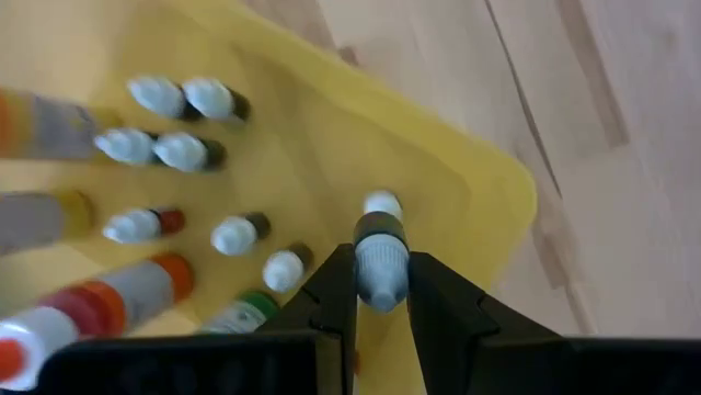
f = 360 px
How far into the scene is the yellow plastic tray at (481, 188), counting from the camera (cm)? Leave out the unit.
20

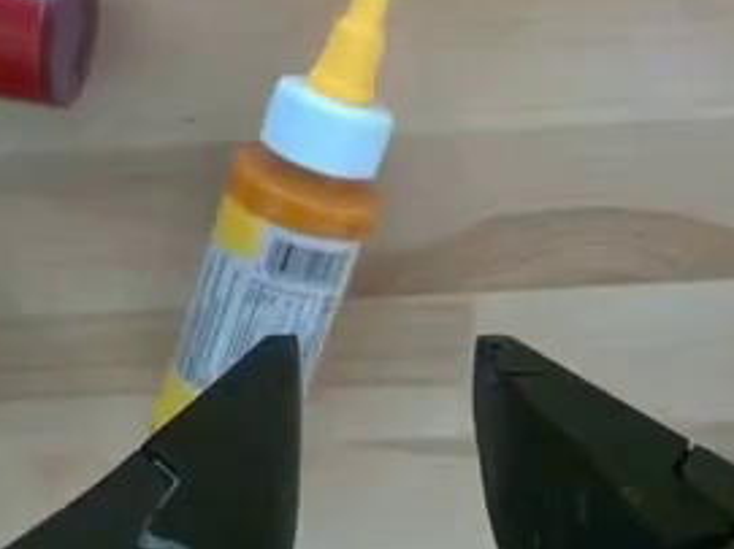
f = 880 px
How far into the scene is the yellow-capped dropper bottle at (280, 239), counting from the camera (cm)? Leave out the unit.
19

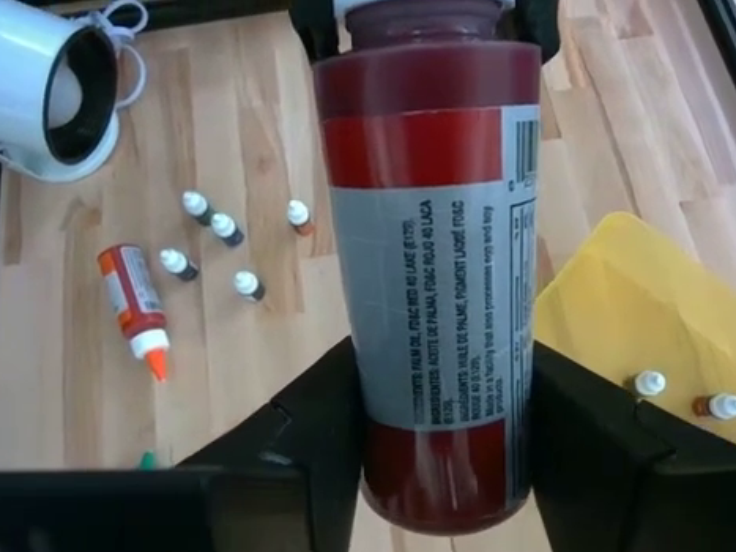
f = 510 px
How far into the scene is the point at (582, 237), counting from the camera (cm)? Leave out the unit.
45

